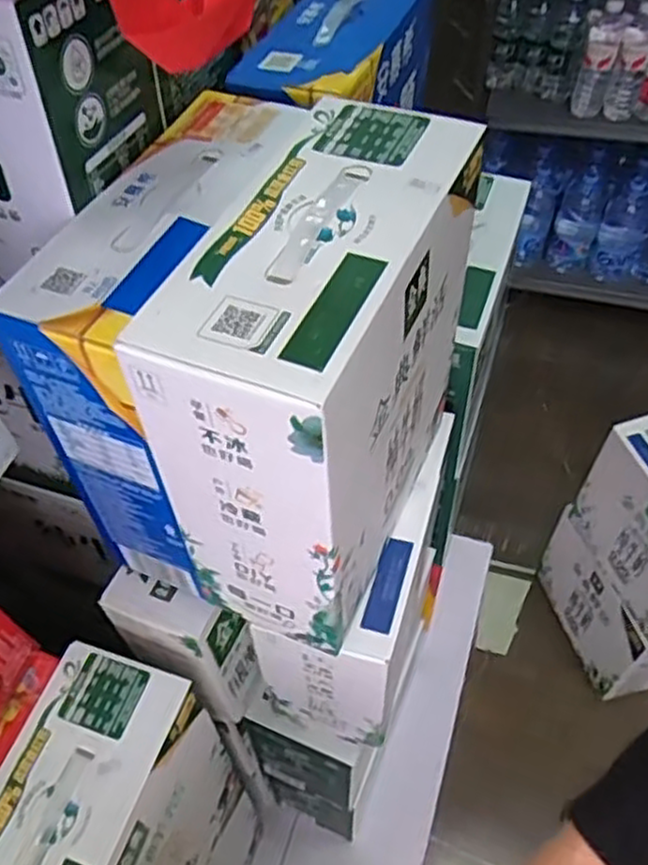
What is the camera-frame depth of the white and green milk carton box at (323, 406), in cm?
55.0
